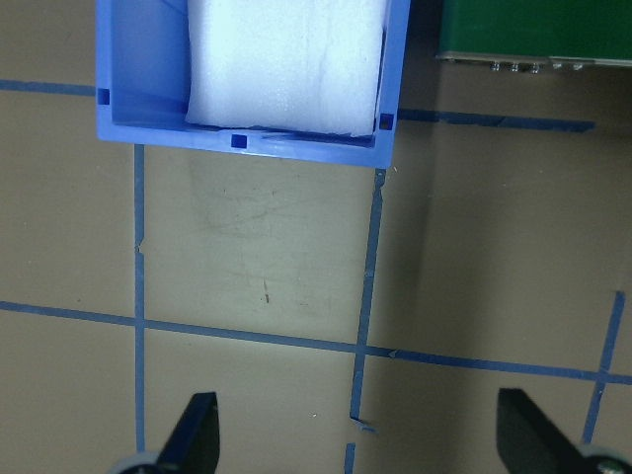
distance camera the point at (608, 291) 433 mm
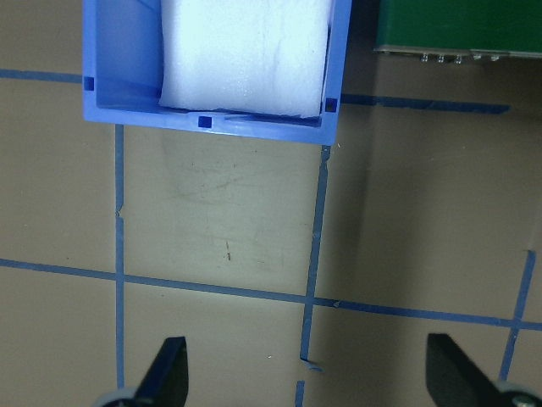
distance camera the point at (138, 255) 482 mm
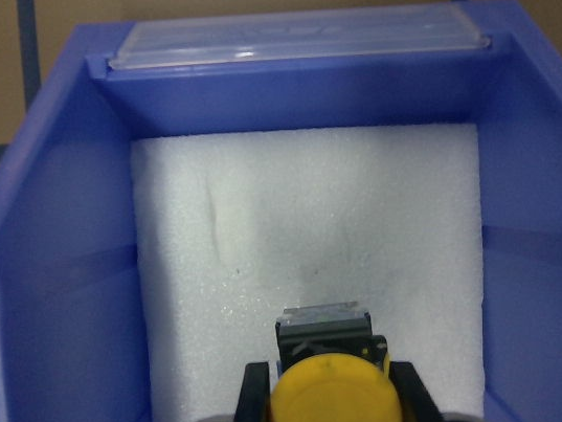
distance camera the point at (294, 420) 125 mm
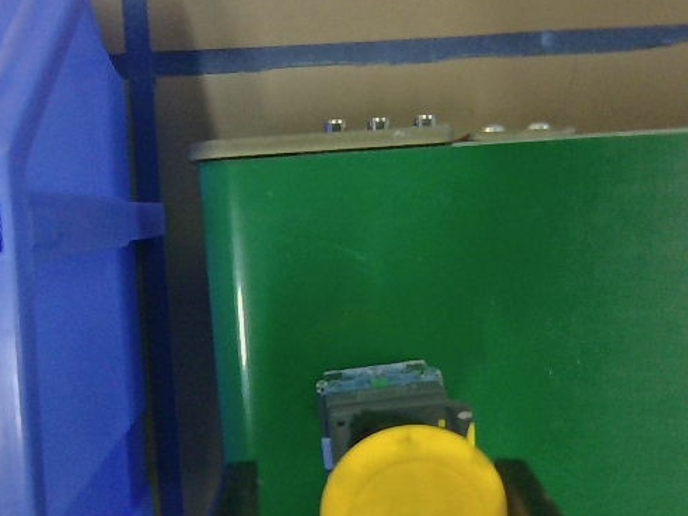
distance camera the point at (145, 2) 250 mm
